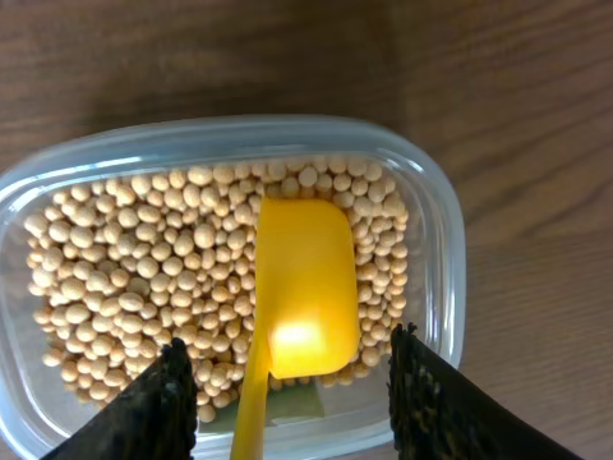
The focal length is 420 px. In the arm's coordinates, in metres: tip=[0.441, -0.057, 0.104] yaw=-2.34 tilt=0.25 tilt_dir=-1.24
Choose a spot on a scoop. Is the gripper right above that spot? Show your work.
Scoop: pixel (307, 327)
Where the gripper would land: (268, 326)
Offset right in the image ≈ 0.011 m
Offset up in the image ≈ 0.000 m
Image right, in the arm's axes = (cos(yaw), sin(yaw)) = (cos(-2.34), sin(-2.34)) = (-0.696, -0.718)
Image up, in the arm's axes = (-sin(yaw), cos(yaw)) = (0.718, -0.696)
Move = offset right × image right + offset up × image up = 0.011 × (-0.696, -0.718) + 0.000 × (0.718, -0.696) = (-0.008, -0.008) m
Target = tip + move = (0.441, -0.057) + (-0.008, -0.008) = (0.433, -0.065) m
Length of the move = √((-0.008)² + (-0.008)²) = 0.011 m
Lined up (within 0.02 m)? 0.011 < 0.02, so yes
